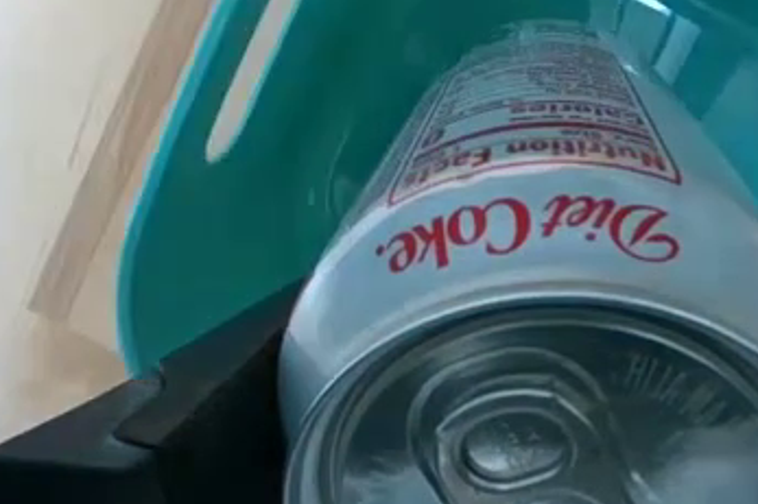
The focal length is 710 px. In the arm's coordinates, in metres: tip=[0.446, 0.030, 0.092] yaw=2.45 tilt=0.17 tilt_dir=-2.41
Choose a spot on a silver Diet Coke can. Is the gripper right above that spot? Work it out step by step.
Silver Diet Coke can: at (573, 334)
Going straight down, the gripper lands at: (545, 309)
Error right in the image ≈ -0.003 m
Error up in the image ≈ 0.013 m (as if seen from straight overhead; perspective puts the point's pixel below the landing spot)
Image right, in the arm's axes = (cos(yaw), sin(yaw)) = (cos(2.45), sin(2.45)) = (-0.770, 0.638)
Image up, in the arm's axes = (-sin(yaw), cos(yaw)) = (-0.638, -0.770)
Move = error right × image right + error up × image up = -0.003 × (-0.770, 0.638) + 0.013 × (-0.638, -0.770) = (-0.006, -0.012) m
Target = tip + move = (0.446, 0.030) + (-0.006, -0.012) = (0.440, 0.018) m
Distance to move = √((-0.006)² + (-0.012)²) = 0.013 m
Lined up (within 0.02 m)? 0.013 < 0.02, so yes
